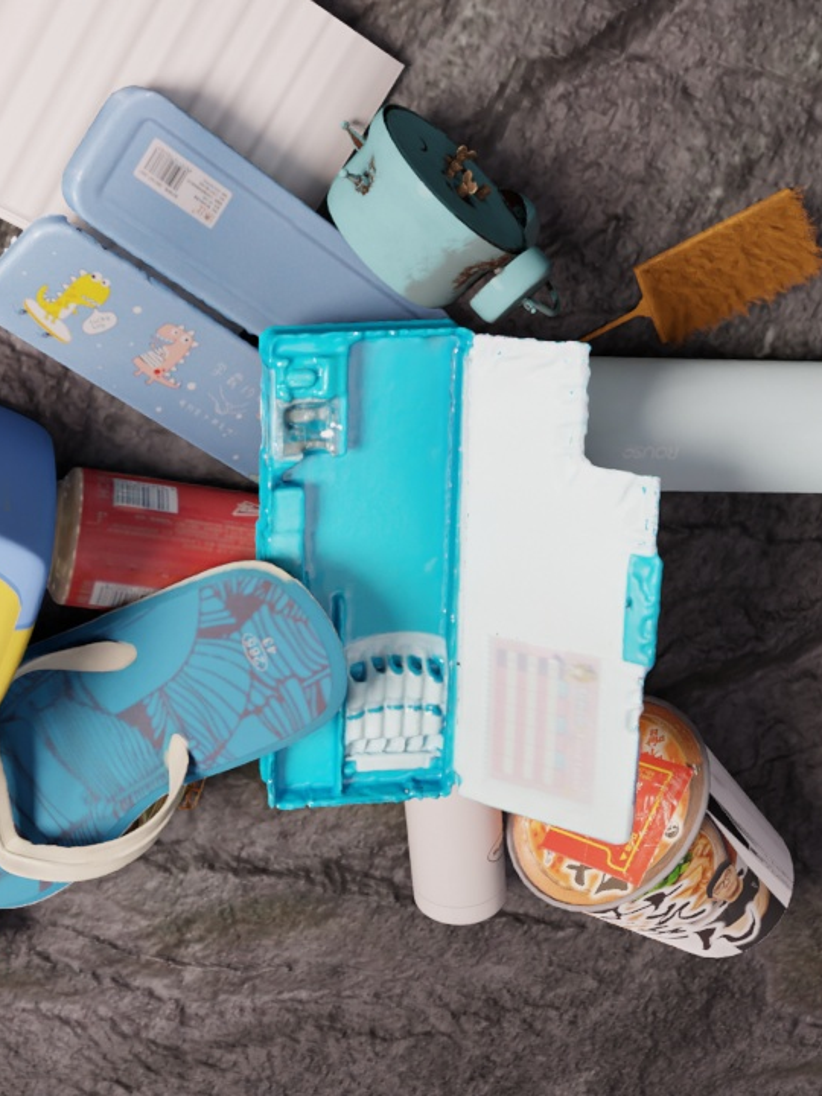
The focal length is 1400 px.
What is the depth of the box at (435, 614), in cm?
62.9
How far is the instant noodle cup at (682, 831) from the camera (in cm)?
76.8
